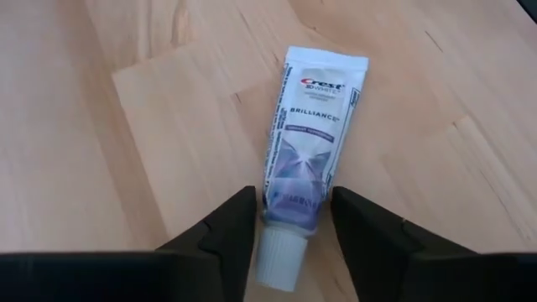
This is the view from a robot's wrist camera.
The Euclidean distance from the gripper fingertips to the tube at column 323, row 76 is 5 cm.
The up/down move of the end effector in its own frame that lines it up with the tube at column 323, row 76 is 5 cm up.
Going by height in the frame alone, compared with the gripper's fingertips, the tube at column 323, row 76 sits higher.
